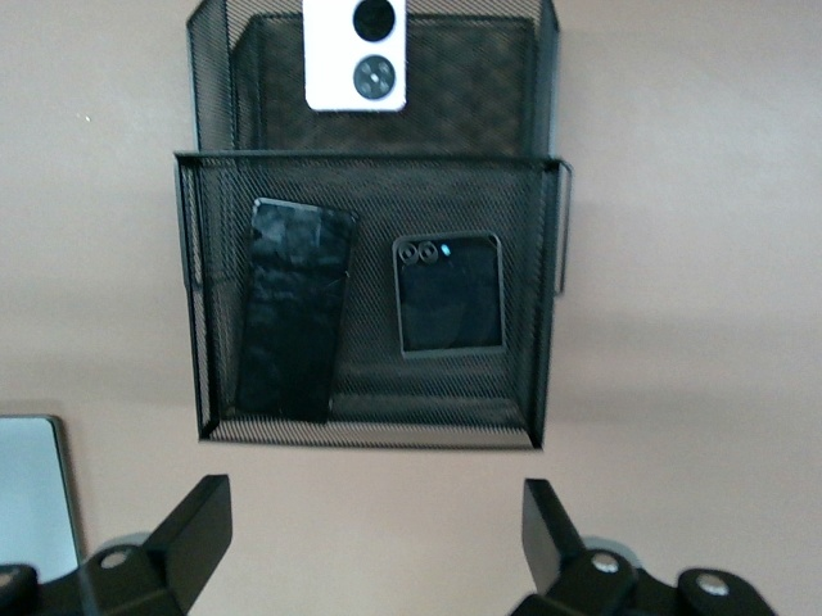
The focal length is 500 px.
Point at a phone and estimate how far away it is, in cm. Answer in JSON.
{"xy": [301, 243], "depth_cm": 34.0}
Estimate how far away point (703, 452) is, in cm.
50.8
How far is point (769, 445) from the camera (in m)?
0.504
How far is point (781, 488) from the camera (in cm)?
51.3
